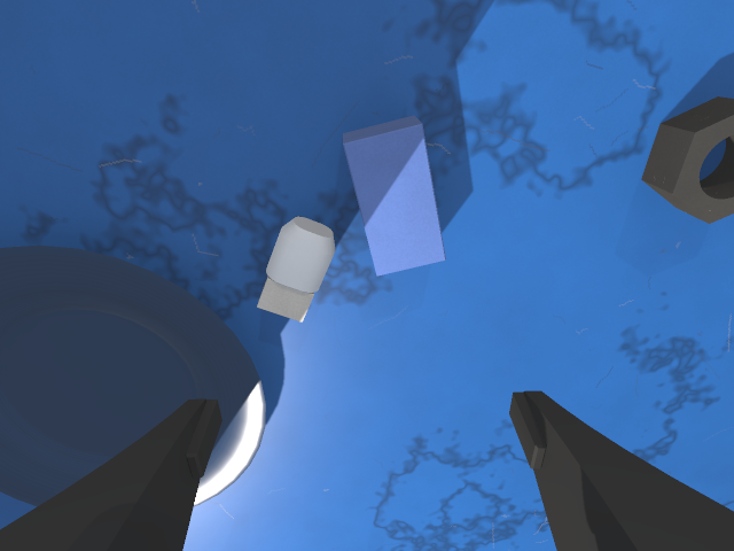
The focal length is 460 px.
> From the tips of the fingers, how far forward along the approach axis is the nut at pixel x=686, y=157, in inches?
3.2 inches
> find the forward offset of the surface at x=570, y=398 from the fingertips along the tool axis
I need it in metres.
0.099 metres
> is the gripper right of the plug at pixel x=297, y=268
yep
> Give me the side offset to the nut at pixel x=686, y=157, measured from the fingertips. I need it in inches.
right 4.6 inches
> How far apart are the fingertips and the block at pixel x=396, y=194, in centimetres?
8.3 centimetres
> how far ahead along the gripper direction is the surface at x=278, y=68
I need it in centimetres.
9.9 centimetres
